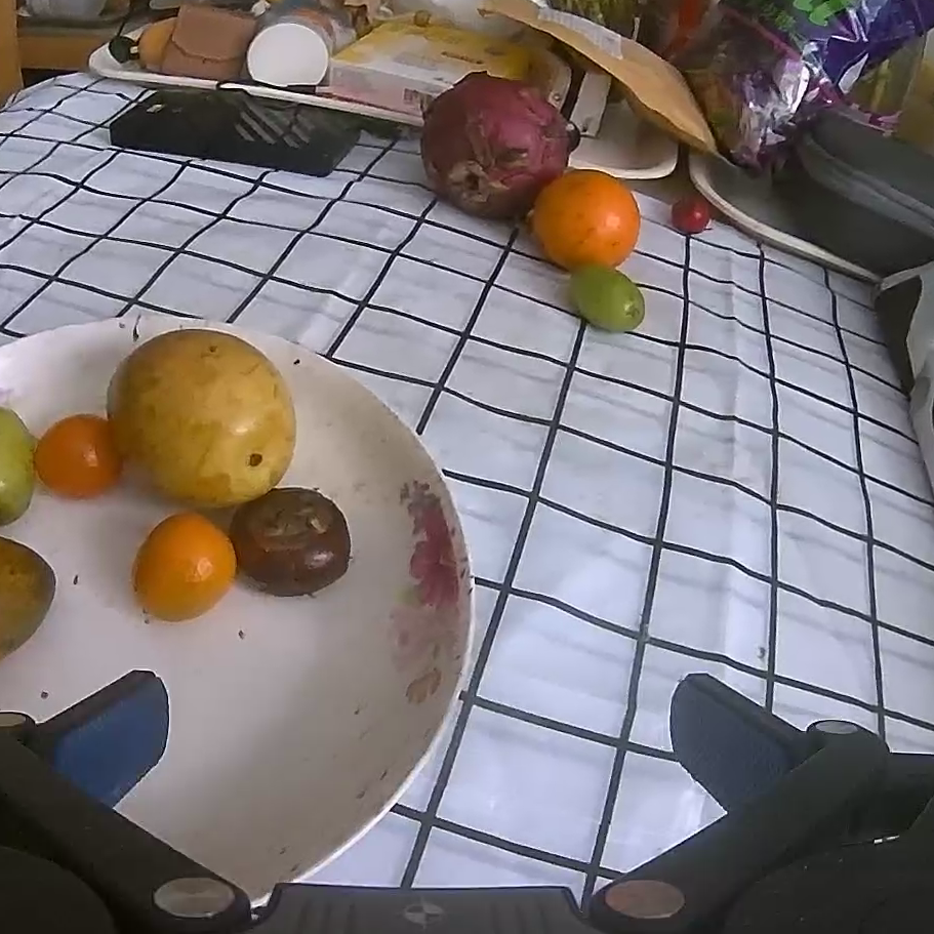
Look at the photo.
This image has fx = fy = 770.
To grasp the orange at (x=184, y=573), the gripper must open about 2.7 cm.
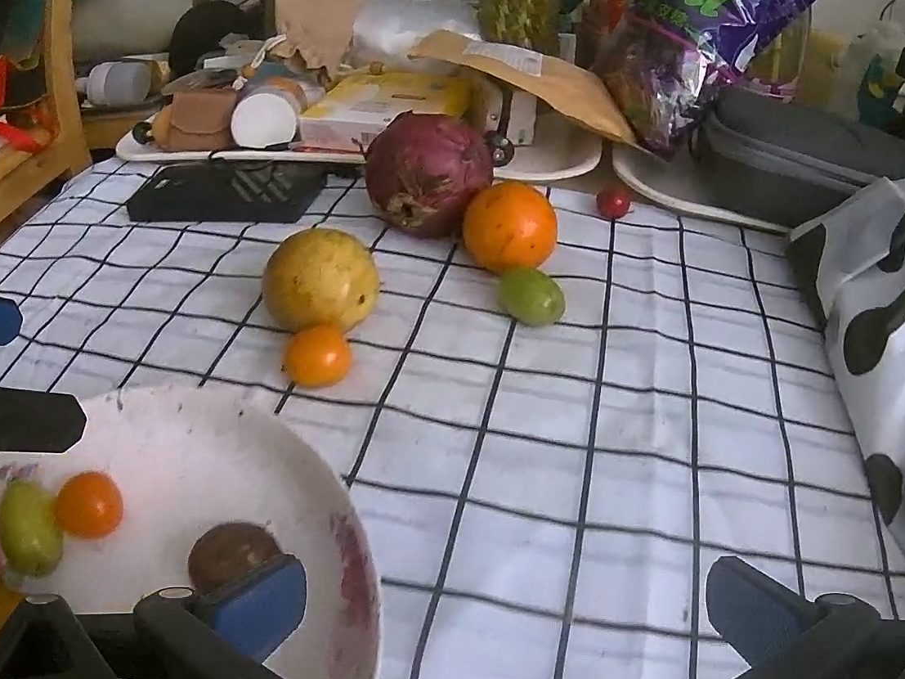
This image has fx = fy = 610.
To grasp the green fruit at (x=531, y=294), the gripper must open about 3.4 cm.
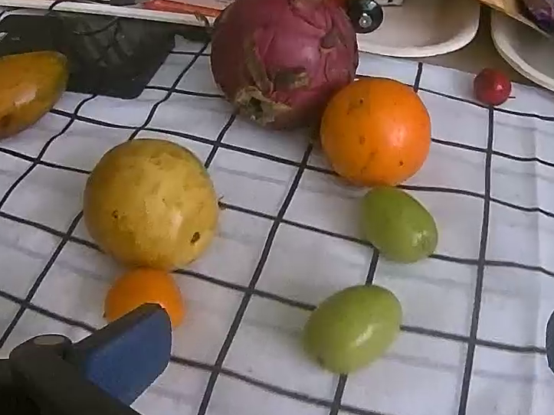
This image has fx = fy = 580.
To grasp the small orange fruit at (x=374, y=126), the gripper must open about 5.0 cm.
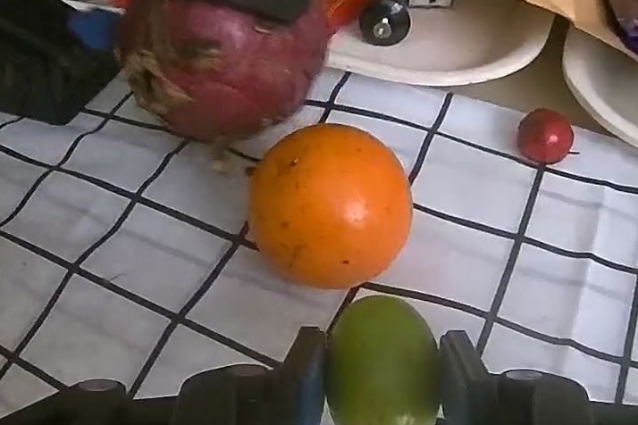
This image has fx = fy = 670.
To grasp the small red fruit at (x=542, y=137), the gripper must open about 2.3 cm.
